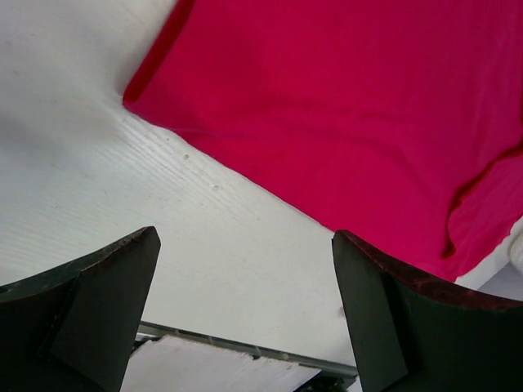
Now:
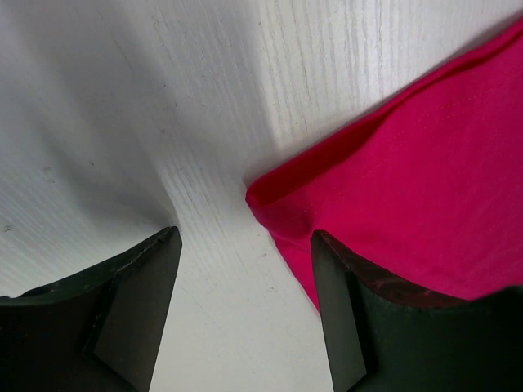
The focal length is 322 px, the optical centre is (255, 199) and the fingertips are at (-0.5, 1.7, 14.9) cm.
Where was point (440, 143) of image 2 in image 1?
out of view
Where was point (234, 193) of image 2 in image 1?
[116, 106]
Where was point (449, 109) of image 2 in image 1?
out of view
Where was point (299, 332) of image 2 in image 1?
[272, 221]
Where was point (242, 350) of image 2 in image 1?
[230, 254]
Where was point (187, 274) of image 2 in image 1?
[129, 197]
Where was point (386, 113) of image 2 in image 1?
out of view
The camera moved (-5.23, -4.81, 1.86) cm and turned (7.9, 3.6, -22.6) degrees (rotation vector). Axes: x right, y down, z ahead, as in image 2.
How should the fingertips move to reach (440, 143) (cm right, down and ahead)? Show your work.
In image 1: out of view, so can't triangulate
Estimated depth ≈ 16.0 cm
Right of the camera = (x - centre x) × depth / focal length = (440 - 255) × 16.0 / 322 = 9.2 cm
Down from the camera = (y - centre y) × depth / focal length = (143 - 199) × 16.0 / 322 = -2.8 cm
Offset = (right, down, depth) - fingertips = (9.2, -2.8, 16.0) - (-0.5, 1.7, 14.9) = (9.7, -4.5, 1.1) cm
Between the fingers? no
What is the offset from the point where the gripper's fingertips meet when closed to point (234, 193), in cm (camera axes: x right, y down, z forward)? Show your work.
In image 1: (116, 106)
Lens distortion: small
Without the rotation = (116, 106) rotated by (-7.9, -3.6, 22.6) degrees = (136, 101)
Disparity in x = 136 - 234 = -98 px
Pixels from centre = 136 - 255 = -119 px
Depth = (focal length × move right - pixels from centre × move ahead) / disparity = (322 × (-5.23) - (-119) × 1.86) / (-98) = (-1684.06 - (-221.34)) / (-98) = -1462.72 / (-98) = 14.9 cm
Right of the camera = (x - centre x) × depth / focal length = (234 - 255) × 14.9 / 322 = -1.0 cm
Down from the camera = (y - centre y) × depth / focal length = (193 - 199) × 14.9 / 322 = -0.3 cm
Offset = (right, down, depth) - fingertips = (-1.0, -0.3, 14.9) - (-0.5, 1.7, 14.9) = (-0.5, -2.0, 0.0) cm
Between the fingers? maybe
